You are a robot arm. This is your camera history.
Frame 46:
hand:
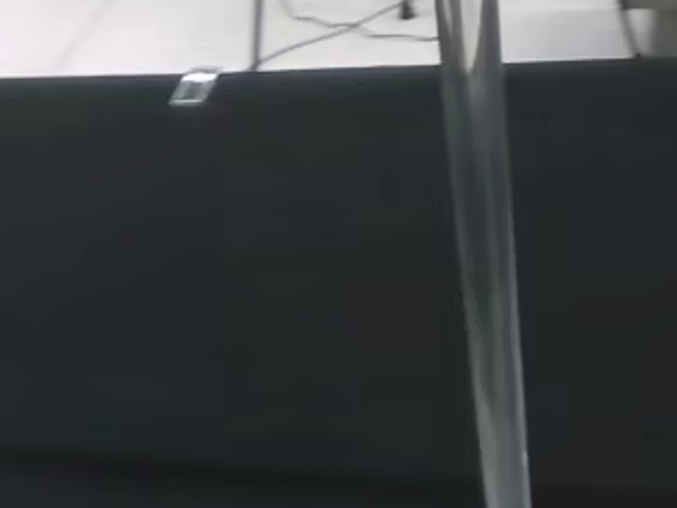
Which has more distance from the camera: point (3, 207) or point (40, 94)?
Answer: Point (40, 94) is farther.
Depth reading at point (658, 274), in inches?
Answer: Roughly 24.2 inches.
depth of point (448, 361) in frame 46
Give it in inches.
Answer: It's roughly 22.8 inches from the lens.
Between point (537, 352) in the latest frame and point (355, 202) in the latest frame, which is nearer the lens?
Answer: Point (537, 352) in the latest frame is the nearer one.
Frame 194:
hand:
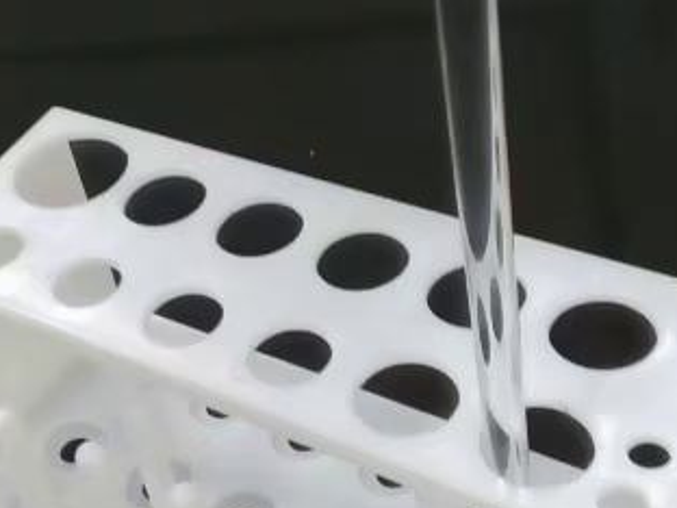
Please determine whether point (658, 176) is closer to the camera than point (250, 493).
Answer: No
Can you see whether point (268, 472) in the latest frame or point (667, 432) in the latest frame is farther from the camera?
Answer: Point (268, 472) in the latest frame, it's more distant.
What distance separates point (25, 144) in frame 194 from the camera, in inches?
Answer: That's 14.1 inches.
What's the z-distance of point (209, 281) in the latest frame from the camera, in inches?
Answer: I'd estimate 12.1 inches.
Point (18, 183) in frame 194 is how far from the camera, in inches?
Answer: The depth is 13.7 inches.
